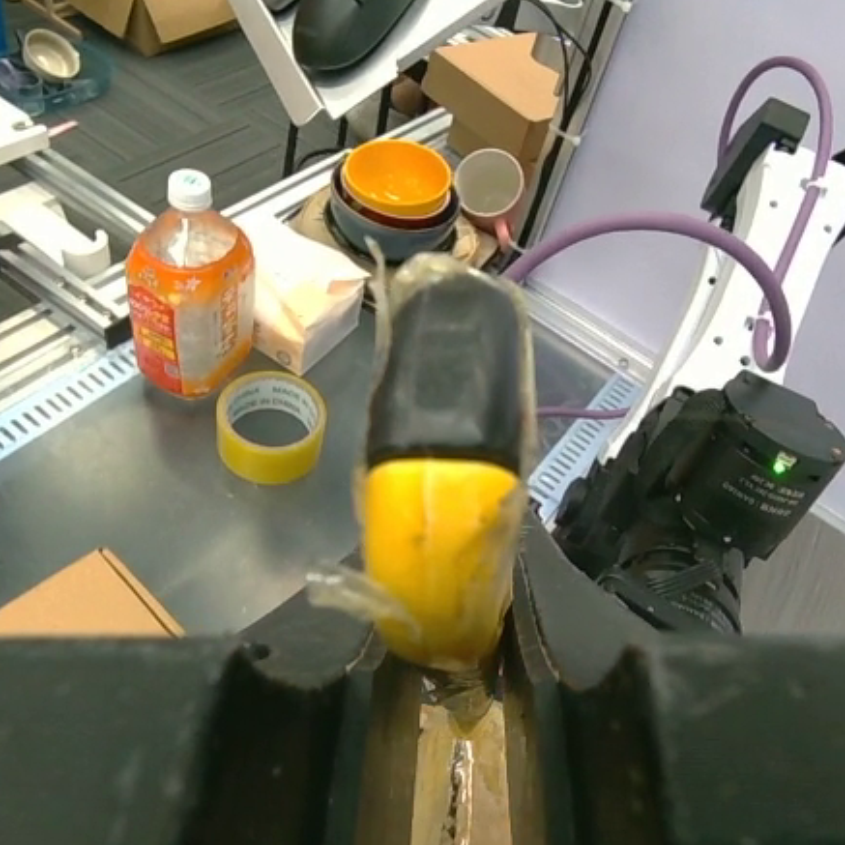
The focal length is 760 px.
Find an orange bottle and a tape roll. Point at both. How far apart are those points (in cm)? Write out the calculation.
Orange bottle: at (188, 292), depth ≈ 57.6 cm
Tape roll: at (269, 426), depth ≈ 67.0 cm
Difference across the image ≈ 10.8 cm
Depth difference = 67.0 - 57.6 = 9.4 cm
Distance = sqrt(difference across the image^2 + depth difference^2) = sqrt(10.8^2 + 9.4^2) = 14.3 cm
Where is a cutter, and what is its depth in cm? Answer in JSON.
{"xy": [436, 447], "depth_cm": 6.7}
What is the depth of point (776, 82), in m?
0.61
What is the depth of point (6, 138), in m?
0.77
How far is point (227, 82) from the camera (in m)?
2.46
